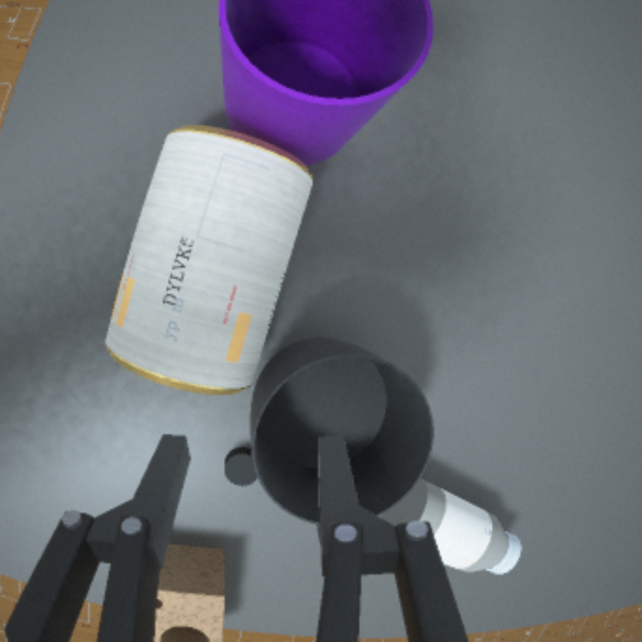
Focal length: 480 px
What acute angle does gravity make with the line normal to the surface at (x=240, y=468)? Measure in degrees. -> ~0 degrees
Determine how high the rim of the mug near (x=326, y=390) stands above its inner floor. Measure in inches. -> ~2.5 in
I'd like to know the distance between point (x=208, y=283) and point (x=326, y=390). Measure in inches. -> ~4.3 in
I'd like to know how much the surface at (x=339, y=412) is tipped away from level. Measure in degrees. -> ~0 degrees
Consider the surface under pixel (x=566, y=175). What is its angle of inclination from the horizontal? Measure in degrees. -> ~0 degrees
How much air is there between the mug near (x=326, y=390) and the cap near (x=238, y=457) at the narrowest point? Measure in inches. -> ~0.3 in
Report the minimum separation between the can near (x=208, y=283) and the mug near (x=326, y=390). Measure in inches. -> ~0.2 in
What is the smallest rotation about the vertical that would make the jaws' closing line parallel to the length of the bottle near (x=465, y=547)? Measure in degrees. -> ~34 degrees
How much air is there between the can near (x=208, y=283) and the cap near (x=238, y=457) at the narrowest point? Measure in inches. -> ~1.9 in
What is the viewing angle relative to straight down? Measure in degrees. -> ~12 degrees
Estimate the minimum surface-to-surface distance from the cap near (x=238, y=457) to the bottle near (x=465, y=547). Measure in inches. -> ~3.3 in
